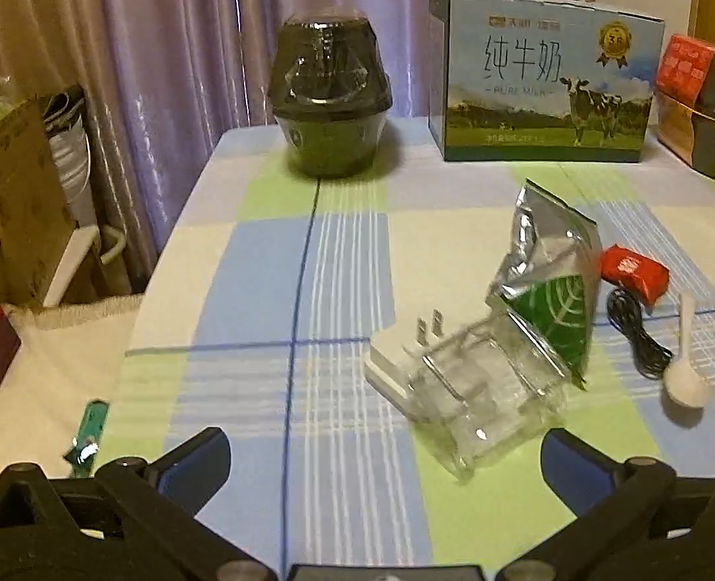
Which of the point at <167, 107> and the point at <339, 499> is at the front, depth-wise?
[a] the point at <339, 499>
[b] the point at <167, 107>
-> a
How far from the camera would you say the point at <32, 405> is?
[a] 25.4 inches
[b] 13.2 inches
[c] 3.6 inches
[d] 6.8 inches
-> a
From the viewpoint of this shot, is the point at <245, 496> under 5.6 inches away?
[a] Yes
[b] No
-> b
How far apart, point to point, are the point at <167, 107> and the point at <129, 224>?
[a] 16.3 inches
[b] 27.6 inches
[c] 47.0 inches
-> a
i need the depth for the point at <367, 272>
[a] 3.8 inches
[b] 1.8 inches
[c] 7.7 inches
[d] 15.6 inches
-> d
